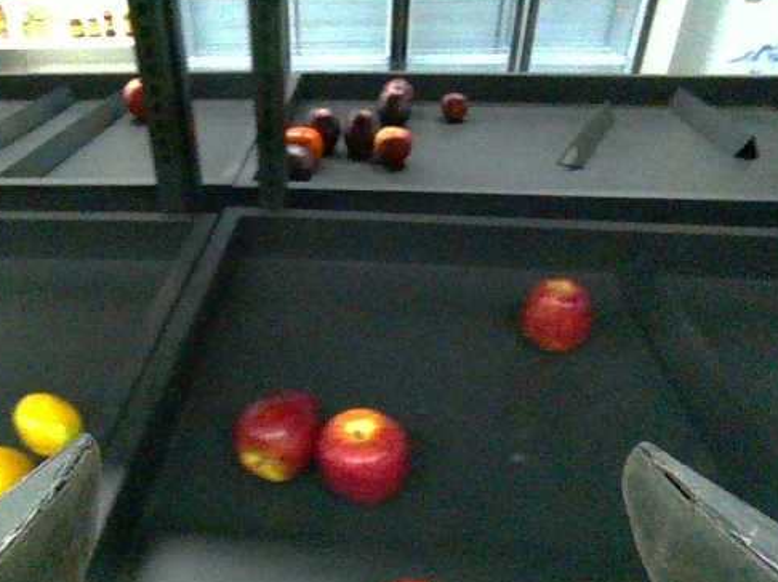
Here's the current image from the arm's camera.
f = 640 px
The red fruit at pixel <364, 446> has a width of eight centimetres.
